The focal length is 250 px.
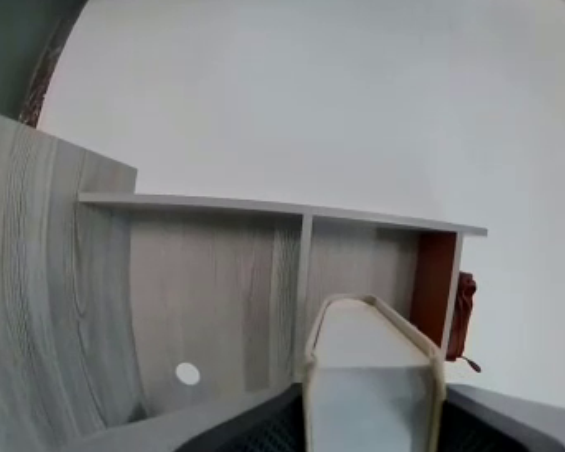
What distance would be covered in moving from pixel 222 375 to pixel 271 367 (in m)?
0.101

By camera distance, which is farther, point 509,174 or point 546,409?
point 509,174

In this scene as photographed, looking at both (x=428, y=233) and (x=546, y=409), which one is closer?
(x=546, y=409)

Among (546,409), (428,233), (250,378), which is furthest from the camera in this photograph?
(250,378)

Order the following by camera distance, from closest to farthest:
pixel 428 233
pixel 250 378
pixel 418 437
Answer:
pixel 418 437
pixel 428 233
pixel 250 378

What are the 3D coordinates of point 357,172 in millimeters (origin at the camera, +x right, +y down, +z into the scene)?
(132, -101, 442)

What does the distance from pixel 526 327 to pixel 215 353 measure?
0.717 metres

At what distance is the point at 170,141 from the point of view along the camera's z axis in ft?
1.588

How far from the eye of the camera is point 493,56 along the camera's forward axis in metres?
0.423

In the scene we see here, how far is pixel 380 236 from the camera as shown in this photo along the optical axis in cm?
42.7

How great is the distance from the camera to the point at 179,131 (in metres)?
0.483

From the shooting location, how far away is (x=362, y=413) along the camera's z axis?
0.074m

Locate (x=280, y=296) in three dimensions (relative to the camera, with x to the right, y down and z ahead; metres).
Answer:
(-0.008, 0.122, 0.437)

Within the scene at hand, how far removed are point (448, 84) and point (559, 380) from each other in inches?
35.87

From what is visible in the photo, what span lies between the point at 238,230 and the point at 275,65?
323 millimetres

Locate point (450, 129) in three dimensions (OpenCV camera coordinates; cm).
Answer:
(32.6, -21.6, 42.7)

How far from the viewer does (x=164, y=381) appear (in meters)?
0.461

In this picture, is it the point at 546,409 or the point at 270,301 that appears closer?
the point at 546,409

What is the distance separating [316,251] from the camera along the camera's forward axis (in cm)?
43.9

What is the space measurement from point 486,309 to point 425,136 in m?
0.403

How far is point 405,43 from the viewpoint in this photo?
44.7 centimetres

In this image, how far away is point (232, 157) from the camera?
0.470 metres

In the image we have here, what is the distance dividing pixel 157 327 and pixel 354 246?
40.5 centimetres
